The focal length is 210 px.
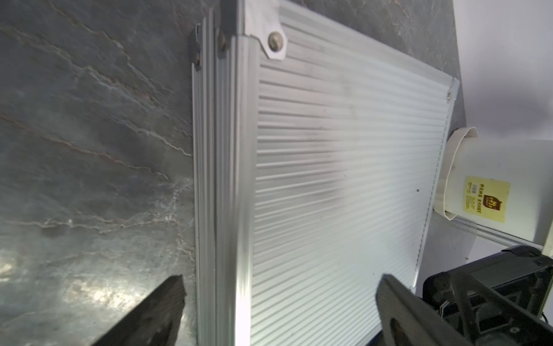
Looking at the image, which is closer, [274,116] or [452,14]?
[274,116]

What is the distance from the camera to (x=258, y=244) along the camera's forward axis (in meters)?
0.089

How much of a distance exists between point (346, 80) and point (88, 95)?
119mm

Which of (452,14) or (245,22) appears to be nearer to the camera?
(245,22)

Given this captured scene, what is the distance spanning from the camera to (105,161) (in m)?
0.105

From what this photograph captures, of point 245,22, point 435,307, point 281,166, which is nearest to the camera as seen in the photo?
point 245,22

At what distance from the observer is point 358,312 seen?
158 mm

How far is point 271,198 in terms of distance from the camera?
89 millimetres

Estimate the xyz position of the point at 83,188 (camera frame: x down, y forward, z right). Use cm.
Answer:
(0.7, 10.2, -9.2)

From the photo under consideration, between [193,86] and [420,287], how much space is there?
1.821 ft

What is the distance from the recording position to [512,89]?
36.1cm

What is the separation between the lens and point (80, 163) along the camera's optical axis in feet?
0.326

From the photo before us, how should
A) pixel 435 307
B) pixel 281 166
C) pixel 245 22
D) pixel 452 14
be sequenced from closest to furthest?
pixel 245 22 → pixel 281 166 → pixel 452 14 → pixel 435 307

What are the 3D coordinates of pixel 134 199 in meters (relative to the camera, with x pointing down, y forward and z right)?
(0.013, 0.115, -0.076)

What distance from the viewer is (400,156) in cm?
14.7

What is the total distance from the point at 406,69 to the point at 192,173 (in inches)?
5.64

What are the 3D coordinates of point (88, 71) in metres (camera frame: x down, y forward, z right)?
(-0.042, 0.094, -0.084)

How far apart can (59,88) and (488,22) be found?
0.491 metres

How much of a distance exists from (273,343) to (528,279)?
500 mm

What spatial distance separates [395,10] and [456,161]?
0.261 metres

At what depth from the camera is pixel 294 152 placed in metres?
0.091

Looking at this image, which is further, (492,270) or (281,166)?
(492,270)

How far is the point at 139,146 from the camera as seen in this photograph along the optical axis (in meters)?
0.112
